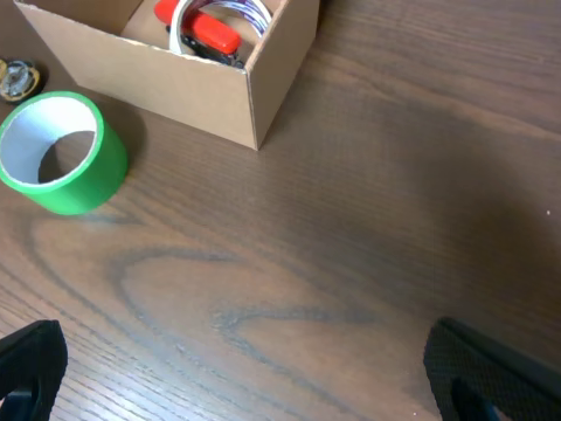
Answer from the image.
For the green tape roll to line up with the gripper, a person would need to move it in this view to the right.
With respect to the green tape roll, the red box cutter is positioned to the right in the frame.
In this shot, the vertical image direction of the green tape roll with respect to the red box cutter is down.
